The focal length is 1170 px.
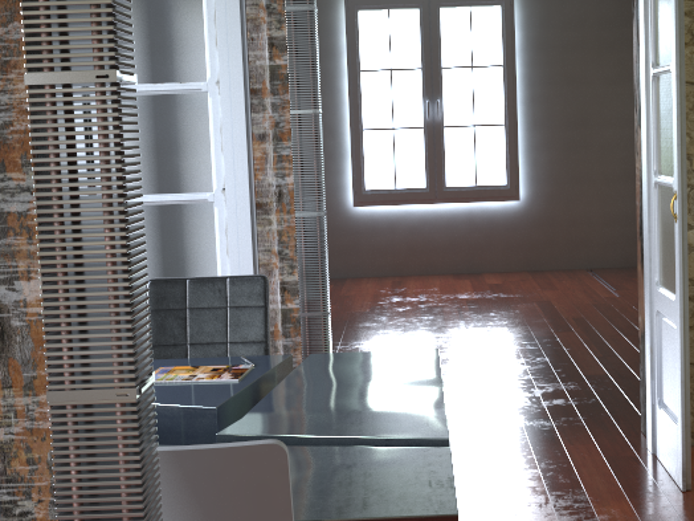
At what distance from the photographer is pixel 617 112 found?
11.0 m

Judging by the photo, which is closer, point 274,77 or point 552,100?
point 274,77

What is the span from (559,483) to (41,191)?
11.3 feet

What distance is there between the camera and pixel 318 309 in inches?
183

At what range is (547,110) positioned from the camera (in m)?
11.0

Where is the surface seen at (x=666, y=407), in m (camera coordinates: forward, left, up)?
(4.68, -1.30, -0.60)

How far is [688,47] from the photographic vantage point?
480cm

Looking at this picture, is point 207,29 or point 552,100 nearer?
point 207,29

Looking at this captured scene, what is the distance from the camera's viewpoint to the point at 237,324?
162 inches

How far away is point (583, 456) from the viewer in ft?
16.1

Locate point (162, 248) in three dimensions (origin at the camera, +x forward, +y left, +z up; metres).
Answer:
(5.05, 0.78, 0.05)

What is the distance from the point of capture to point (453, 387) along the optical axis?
20.8ft

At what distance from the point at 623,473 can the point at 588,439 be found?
53 centimetres

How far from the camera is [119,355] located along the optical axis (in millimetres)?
1509

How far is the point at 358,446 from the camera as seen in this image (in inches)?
114

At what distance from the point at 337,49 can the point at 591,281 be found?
3230 millimetres

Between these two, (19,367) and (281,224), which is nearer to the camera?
(19,367)

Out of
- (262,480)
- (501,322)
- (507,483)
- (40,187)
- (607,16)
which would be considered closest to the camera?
(40,187)

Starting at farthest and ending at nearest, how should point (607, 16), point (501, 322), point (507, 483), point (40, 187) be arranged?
point (607, 16) > point (501, 322) > point (507, 483) > point (40, 187)

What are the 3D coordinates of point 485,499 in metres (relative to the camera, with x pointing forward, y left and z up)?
(4.43, -0.53, -0.90)

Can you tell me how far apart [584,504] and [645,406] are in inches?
38.1

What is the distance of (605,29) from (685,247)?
23.1ft

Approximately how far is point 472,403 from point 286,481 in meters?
4.12
